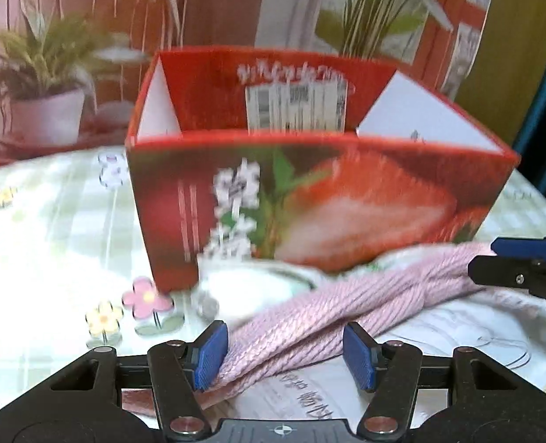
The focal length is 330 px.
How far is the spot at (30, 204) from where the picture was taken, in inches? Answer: 11.4 inches.
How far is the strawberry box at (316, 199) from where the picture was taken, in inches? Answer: 7.9 inches.
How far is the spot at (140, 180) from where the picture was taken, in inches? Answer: 6.5 inches.
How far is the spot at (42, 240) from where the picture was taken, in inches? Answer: 10.0 inches.
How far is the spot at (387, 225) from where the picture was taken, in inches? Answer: 9.2 inches.
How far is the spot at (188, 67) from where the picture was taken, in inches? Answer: 12.8 inches.
